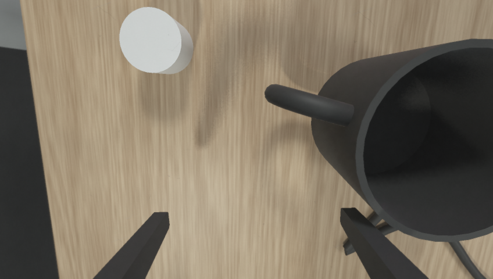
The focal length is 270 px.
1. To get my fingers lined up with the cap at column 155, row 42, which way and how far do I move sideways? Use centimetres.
5.4 cm to the left
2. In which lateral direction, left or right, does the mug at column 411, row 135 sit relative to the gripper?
Right
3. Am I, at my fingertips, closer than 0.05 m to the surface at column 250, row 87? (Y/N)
N
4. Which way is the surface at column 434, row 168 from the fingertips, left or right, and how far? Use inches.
4.2 in to the right
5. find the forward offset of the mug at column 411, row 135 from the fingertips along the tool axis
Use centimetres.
4.9 cm
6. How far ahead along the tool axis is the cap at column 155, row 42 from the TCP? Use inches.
1.0 in
